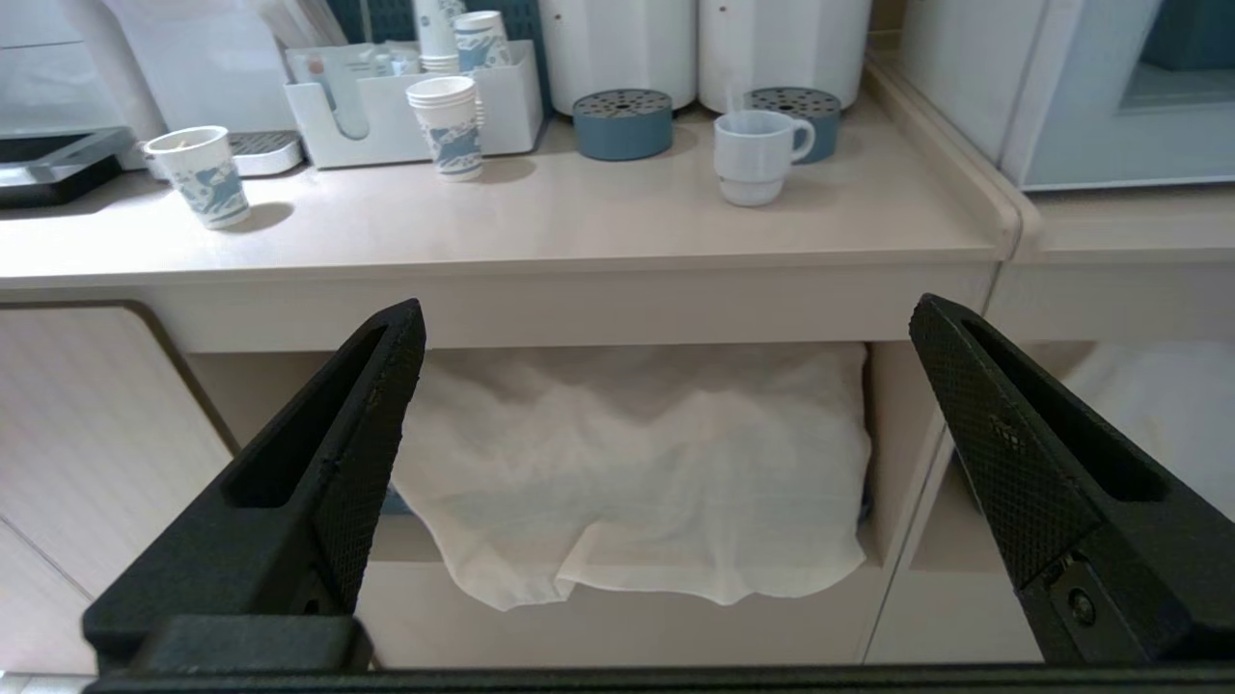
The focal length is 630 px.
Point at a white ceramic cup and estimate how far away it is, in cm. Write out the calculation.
Position in the image: (756, 154)
Edges: (742, 206), (769, 111)
Size in the image = √((769 - 742)² + (206 - 111)²) = 99 px
Actual size ≈ 9.6 cm
Distance from the camera = focal length · actual size / size in the image = 630 · 9.6 / 99 = 61.1 cm
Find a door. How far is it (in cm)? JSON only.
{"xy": [1118, 106], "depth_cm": 53.4}
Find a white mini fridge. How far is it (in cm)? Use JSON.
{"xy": [975, 76], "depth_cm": 63.8}
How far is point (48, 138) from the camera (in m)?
0.779
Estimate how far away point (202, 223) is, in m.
0.667
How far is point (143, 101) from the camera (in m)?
0.803
